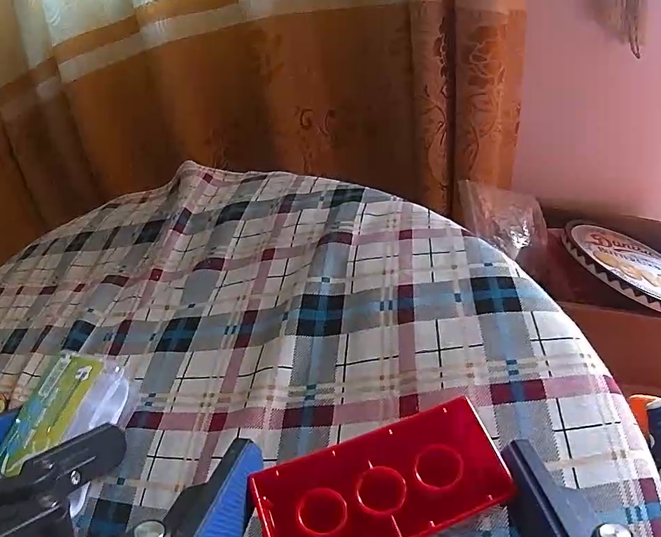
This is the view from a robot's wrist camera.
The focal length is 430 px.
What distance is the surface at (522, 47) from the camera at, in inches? 18.7 inches
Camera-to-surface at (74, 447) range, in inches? 5.2 inches
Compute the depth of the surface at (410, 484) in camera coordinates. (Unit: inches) 3.7 inches
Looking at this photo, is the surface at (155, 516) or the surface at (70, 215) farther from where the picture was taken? the surface at (70, 215)
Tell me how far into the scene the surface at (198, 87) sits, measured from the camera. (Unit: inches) 21.1 inches
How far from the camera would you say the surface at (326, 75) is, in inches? 21.2 inches
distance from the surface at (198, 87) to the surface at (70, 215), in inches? 13.9 inches
